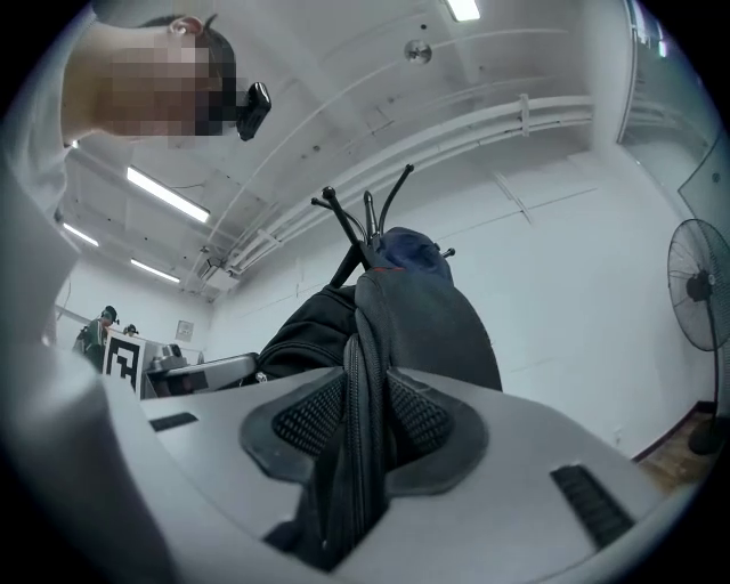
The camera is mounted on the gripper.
[request] Compute the depth of the surface at (x=285, y=165) in camera coordinates.
[reply] The depth is 1.94 meters.
[request] In this image, which is closer: the surface at (x=334, y=170) or the surface at (x=254, y=292)?
[reply] The surface at (x=334, y=170).
[request] how far the surface at (x=334, y=170) from the surface at (x=241, y=348)
[reply] Estimated: 3.12 meters.
[request] Can you tell if the surface at (x=285, y=262) is more than 6 meters away from the camera?
[reply] No.
